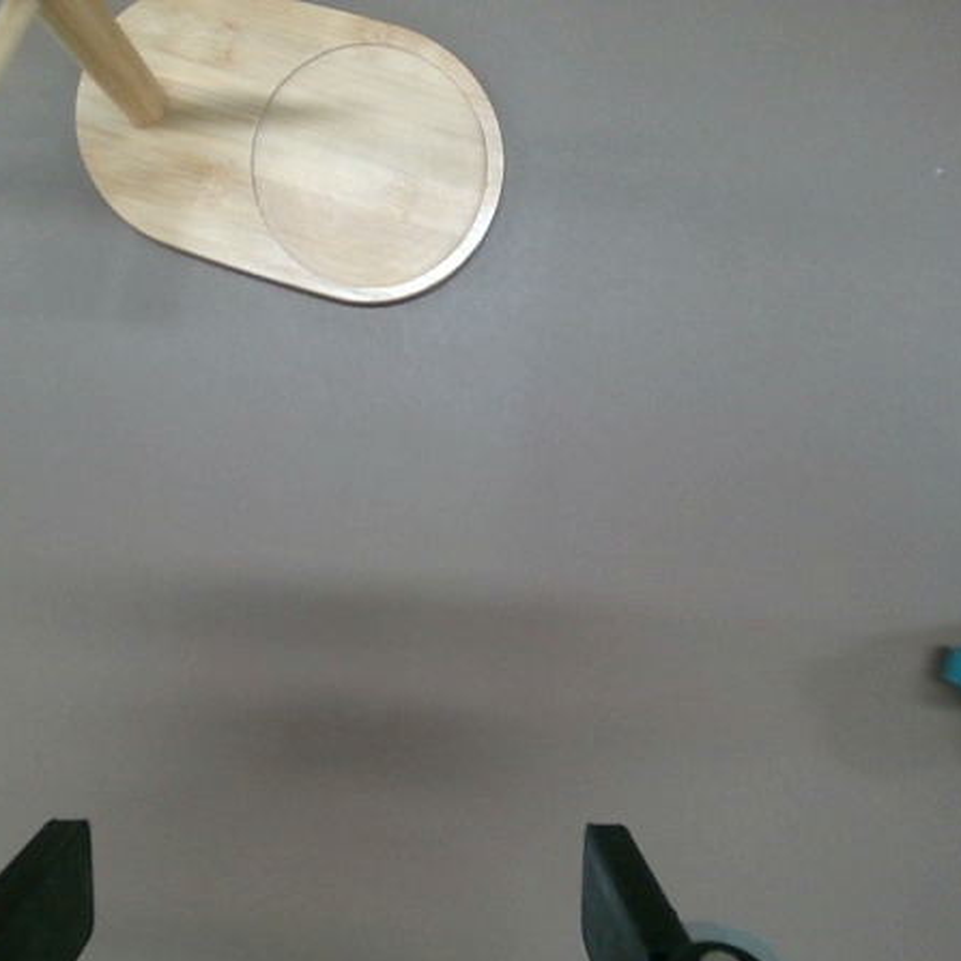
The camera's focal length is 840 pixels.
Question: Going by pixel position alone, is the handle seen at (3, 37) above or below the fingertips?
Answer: The handle seen at (3, 37) appears above the fingertips in the picture.

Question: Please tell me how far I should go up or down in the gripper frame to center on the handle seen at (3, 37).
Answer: Move the gripper 21.9 centimetres up.

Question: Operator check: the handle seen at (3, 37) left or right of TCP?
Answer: Hmm, left.

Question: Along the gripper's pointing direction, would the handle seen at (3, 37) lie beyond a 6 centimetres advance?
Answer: yes

